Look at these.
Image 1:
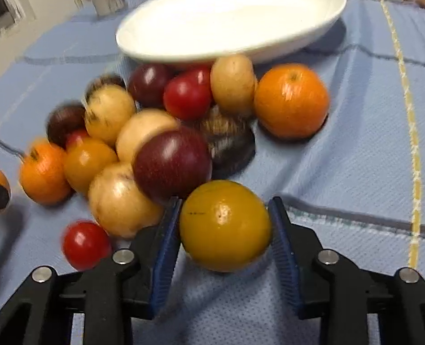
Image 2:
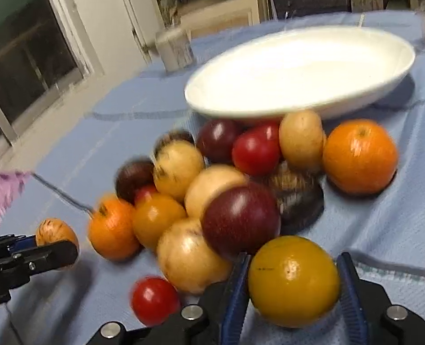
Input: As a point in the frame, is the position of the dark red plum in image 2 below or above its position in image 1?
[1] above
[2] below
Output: 2
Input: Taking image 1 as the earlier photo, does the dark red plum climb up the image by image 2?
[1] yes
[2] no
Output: 2
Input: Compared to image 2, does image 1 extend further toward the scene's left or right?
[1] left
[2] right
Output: 2
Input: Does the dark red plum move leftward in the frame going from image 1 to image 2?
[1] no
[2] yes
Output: 1
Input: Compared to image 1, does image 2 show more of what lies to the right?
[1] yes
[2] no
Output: 2
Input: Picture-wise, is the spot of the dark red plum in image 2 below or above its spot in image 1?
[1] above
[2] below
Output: 2
